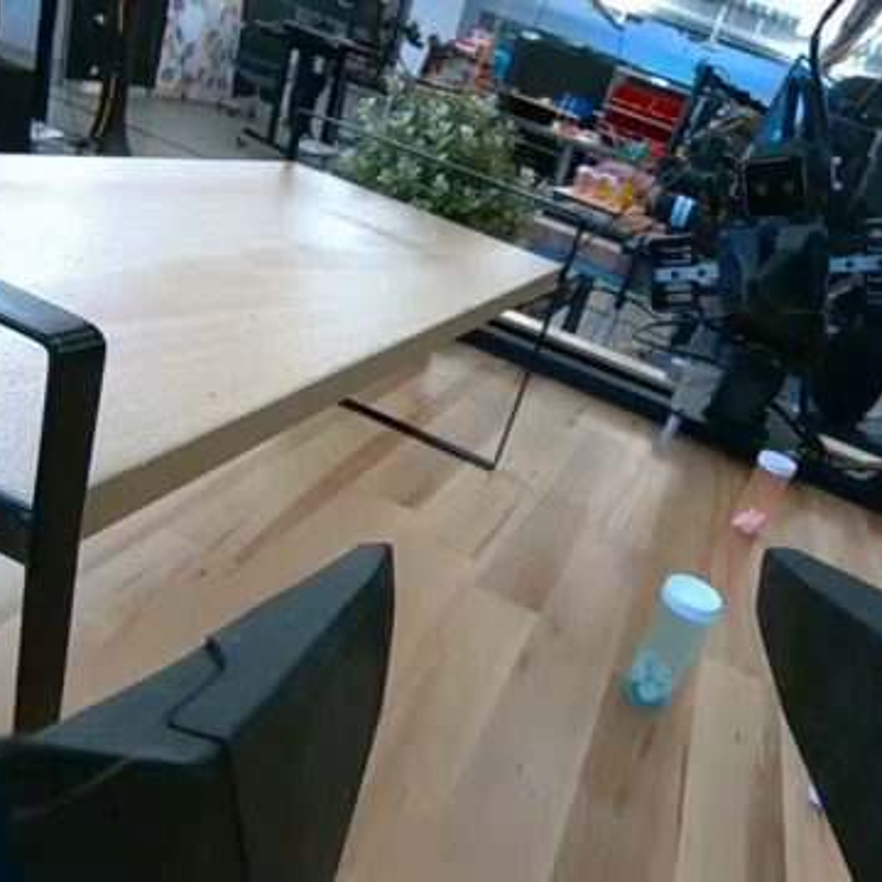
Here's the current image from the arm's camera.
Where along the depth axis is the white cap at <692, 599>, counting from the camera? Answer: Roughly 0.350 m.
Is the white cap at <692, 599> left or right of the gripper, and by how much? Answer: Right: 0.065 m.
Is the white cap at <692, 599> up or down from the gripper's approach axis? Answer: Down.
